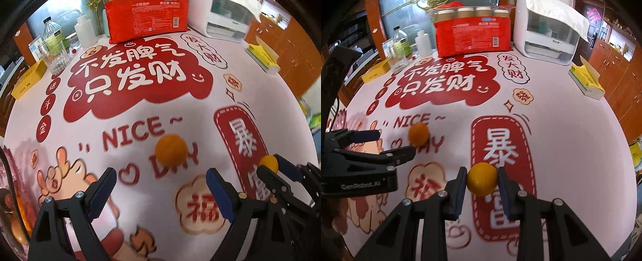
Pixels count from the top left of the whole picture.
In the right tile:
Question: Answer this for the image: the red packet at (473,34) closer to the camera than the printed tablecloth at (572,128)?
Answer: No

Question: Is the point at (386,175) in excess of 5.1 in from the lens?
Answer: No

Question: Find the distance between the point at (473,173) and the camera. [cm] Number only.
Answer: 10.8

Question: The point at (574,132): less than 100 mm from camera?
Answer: No

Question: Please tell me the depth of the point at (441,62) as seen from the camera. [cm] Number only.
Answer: 35.5

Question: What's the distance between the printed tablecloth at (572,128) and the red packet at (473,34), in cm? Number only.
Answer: 41.7

